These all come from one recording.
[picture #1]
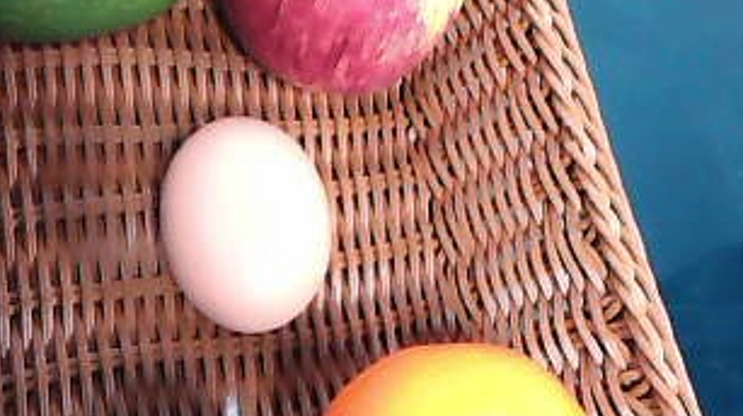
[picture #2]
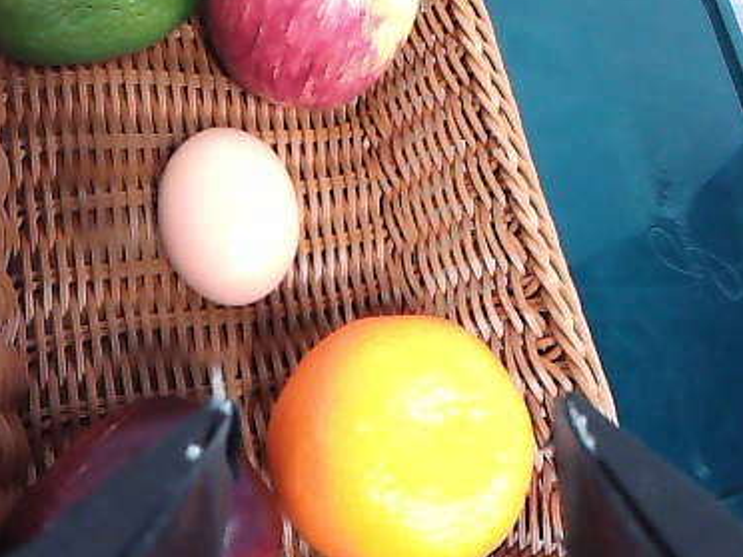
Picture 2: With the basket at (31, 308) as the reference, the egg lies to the right in the picture.
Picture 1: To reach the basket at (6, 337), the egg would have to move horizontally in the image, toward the left.
